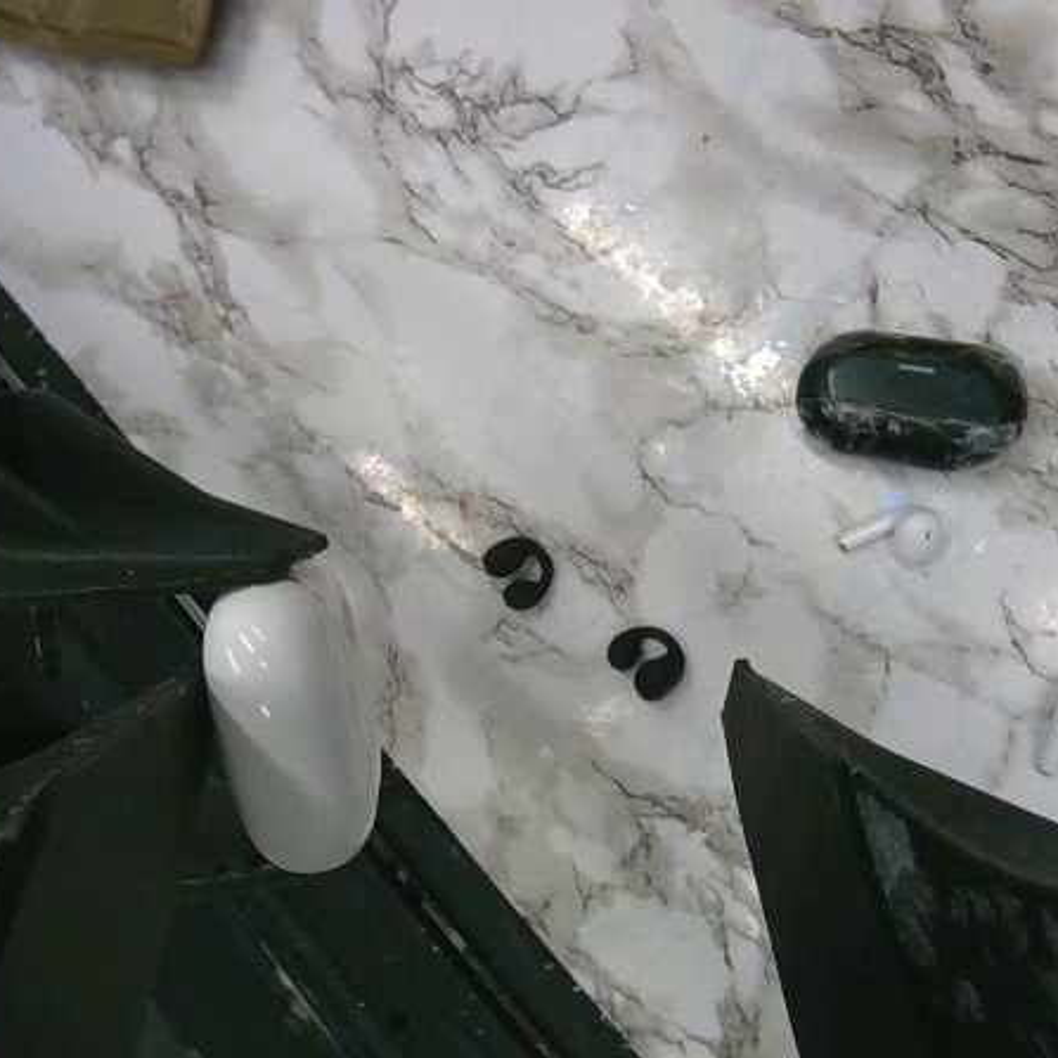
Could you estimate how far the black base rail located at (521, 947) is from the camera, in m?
roughly 0.347 m
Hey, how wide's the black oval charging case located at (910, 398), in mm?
roughly 39 mm
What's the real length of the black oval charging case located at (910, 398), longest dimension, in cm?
roughly 6.6 cm
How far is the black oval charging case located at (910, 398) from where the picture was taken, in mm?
roughly 280 mm
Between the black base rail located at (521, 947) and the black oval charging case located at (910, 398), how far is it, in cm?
roughly 23.5 cm
